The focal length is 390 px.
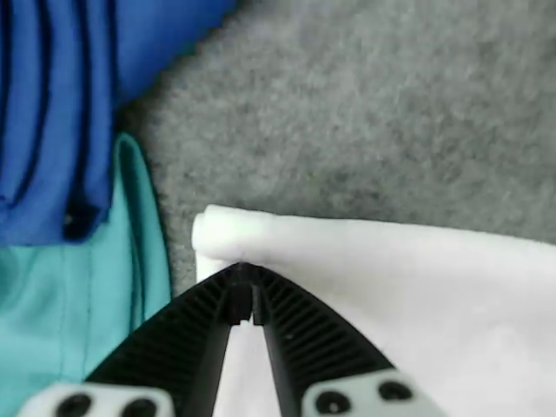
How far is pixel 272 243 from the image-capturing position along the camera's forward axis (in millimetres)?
113

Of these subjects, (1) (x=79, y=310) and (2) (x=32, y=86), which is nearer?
(2) (x=32, y=86)

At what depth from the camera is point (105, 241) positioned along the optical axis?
106 millimetres

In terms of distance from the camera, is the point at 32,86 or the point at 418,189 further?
the point at 418,189

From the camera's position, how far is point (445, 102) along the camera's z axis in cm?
9.9

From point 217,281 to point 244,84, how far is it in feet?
0.177

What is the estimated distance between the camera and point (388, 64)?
9.5cm

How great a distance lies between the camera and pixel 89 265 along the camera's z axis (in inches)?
4.30

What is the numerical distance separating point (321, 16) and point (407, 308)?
0.088 m

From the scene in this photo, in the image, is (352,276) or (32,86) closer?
(32,86)

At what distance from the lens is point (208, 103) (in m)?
0.099

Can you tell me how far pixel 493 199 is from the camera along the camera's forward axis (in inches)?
4.38

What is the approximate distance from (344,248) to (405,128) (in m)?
0.037

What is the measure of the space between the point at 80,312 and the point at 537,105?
135 mm

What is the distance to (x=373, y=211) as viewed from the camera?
112 mm

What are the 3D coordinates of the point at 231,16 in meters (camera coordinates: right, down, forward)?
(-0.009, -0.043, 0.091)

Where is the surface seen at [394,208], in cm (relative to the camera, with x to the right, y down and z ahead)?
(3.5, 0.1, 11.2)

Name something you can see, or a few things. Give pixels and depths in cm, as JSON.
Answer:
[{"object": "white shirt", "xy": [417, 278], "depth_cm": 11.8}]
